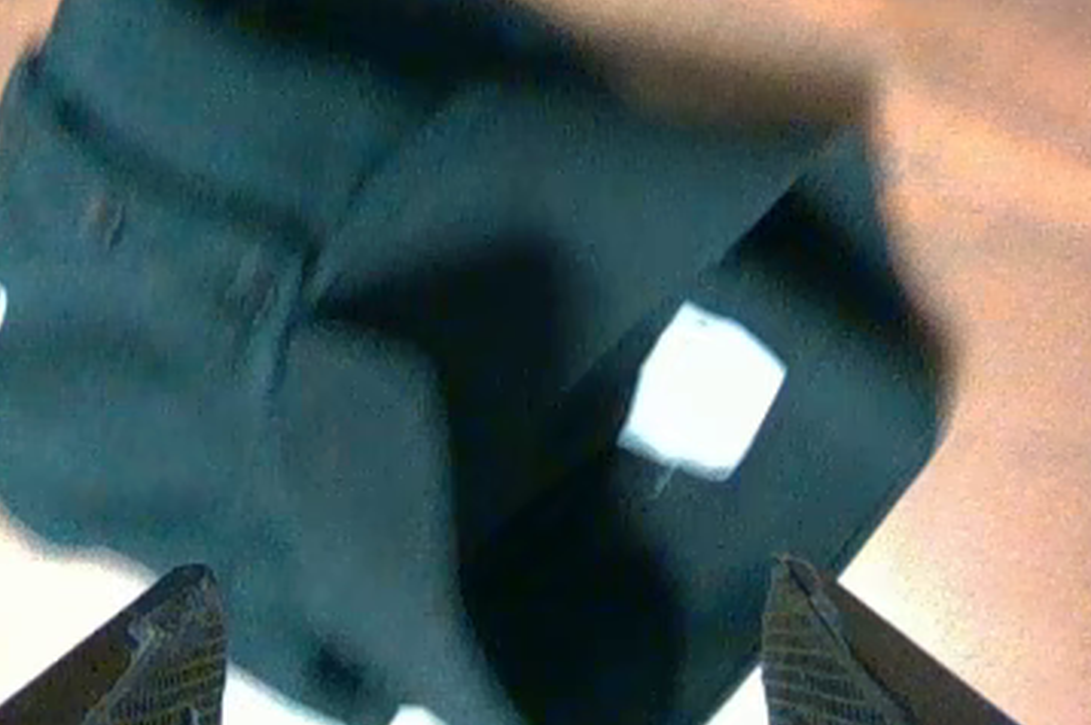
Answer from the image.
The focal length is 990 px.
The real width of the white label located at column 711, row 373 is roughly 3 centimetres.
